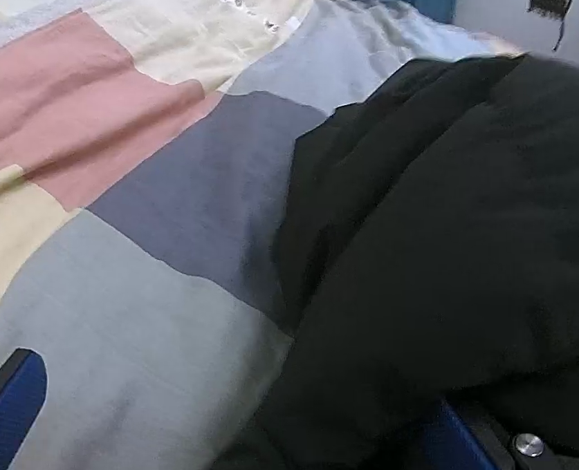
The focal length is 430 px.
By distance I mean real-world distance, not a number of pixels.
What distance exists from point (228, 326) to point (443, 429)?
0.120 metres

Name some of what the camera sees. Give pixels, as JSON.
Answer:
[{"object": "jacket", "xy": [535, 225]}]

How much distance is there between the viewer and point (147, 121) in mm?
307

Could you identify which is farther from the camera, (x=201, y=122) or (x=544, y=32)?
(x=544, y=32)

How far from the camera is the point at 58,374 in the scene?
5.90 inches

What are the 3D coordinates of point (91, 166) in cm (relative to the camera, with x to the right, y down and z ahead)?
(-12.9, -4.6, 25.7)

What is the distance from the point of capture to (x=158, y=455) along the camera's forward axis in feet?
0.452

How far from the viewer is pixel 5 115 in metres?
0.242

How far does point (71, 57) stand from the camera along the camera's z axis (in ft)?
0.981

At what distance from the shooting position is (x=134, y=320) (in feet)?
0.590

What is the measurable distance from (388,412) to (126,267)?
0.149 meters

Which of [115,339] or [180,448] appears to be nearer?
[180,448]

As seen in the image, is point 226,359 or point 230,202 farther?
point 230,202

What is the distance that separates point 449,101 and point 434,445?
117mm

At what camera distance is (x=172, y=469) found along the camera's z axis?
0.135 meters

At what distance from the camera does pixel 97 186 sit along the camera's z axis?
0.244 meters

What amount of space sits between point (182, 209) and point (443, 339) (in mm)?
179

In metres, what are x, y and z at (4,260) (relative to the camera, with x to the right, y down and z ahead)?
(-0.147, 0.014, 0.185)
